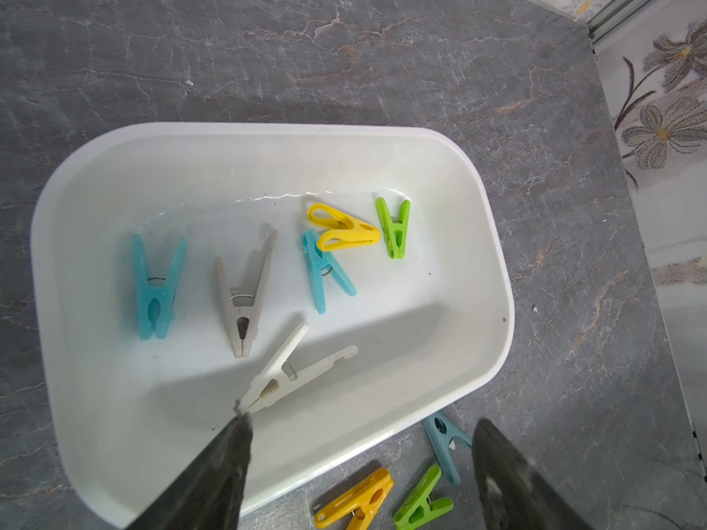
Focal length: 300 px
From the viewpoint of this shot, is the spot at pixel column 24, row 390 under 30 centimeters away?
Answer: Yes.
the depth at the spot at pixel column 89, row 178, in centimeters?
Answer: Approximately 12.6 centimeters.
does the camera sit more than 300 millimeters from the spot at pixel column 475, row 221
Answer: No.
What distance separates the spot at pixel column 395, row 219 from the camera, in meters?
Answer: Somewhere near 0.252 meters.
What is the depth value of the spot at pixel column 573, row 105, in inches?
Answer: About 16.4 inches.
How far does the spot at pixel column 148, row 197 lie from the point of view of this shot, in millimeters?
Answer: It's roughly 164 millimeters from the lens.
